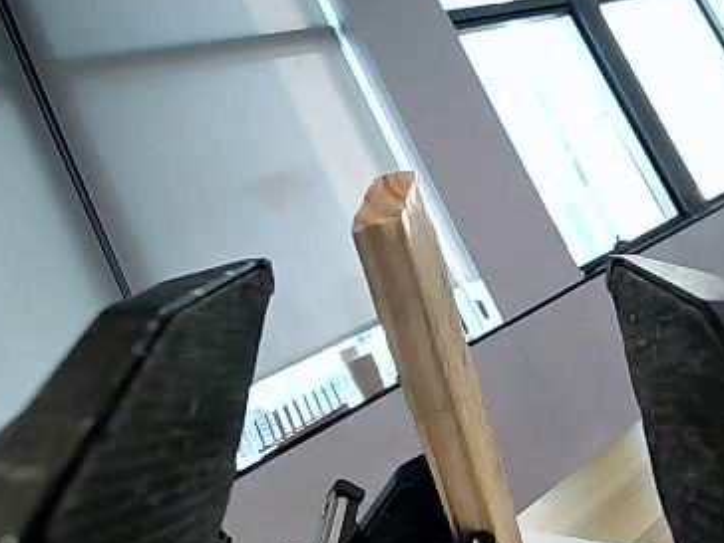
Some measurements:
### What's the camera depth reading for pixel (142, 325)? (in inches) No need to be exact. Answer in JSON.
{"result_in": 3}

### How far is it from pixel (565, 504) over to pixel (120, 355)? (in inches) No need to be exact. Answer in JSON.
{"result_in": 40}

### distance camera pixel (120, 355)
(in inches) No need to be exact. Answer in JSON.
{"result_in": 3}

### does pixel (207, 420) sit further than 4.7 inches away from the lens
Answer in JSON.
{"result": false}

